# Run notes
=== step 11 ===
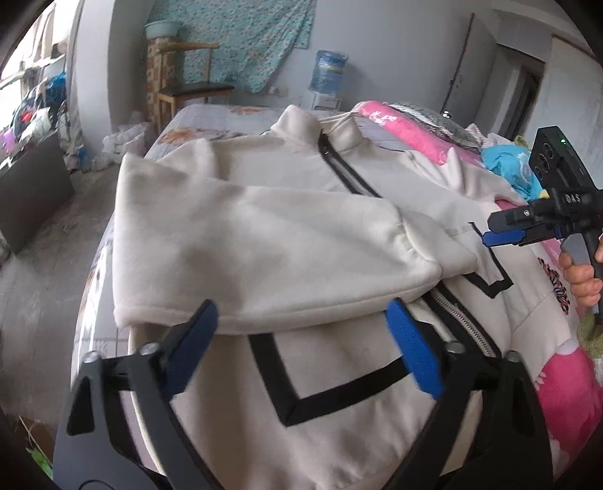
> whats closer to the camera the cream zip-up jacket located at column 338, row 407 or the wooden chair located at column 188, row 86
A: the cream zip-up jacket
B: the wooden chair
A: the cream zip-up jacket
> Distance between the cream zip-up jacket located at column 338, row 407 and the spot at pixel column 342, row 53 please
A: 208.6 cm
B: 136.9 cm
A: 208.6 cm
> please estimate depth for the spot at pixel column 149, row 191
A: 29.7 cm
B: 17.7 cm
B: 17.7 cm
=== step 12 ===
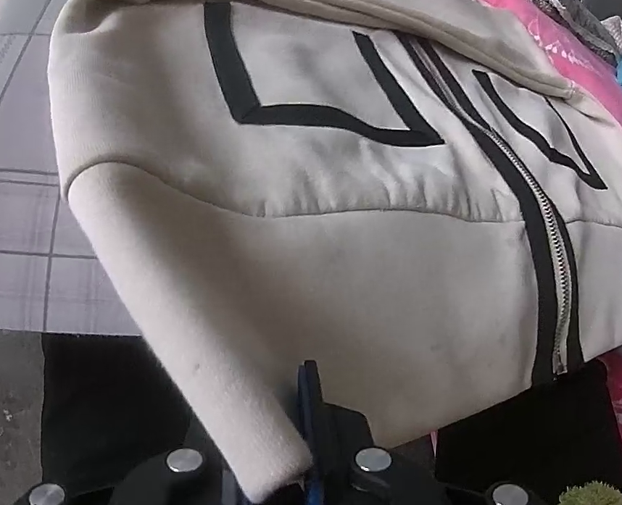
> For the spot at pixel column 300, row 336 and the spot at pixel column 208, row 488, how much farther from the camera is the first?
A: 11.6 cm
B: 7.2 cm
B: 7.2 cm
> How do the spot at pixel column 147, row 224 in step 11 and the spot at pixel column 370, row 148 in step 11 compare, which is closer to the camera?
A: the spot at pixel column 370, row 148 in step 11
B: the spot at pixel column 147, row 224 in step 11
B: the spot at pixel column 147, row 224 in step 11
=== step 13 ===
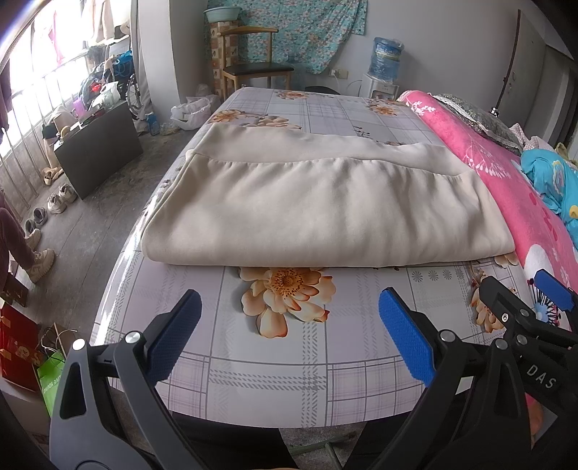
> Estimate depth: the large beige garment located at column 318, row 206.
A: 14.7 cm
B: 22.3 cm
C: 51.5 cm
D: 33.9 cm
B: 22.3 cm
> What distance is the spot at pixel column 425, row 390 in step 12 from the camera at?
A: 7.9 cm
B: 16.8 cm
B: 16.8 cm
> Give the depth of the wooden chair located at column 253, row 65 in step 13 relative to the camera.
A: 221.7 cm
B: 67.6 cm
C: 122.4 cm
C: 122.4 cm
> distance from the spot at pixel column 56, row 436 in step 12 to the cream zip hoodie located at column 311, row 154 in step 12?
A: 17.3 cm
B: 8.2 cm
A: 17.3 cm
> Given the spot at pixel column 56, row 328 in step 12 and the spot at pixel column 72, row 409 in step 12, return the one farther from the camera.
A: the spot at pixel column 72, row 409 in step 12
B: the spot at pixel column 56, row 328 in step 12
A: the spot at pixel column 72, row 409 in step 12
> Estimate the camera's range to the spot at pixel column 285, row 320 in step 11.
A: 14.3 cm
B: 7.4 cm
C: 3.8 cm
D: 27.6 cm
A: 14.3 cm
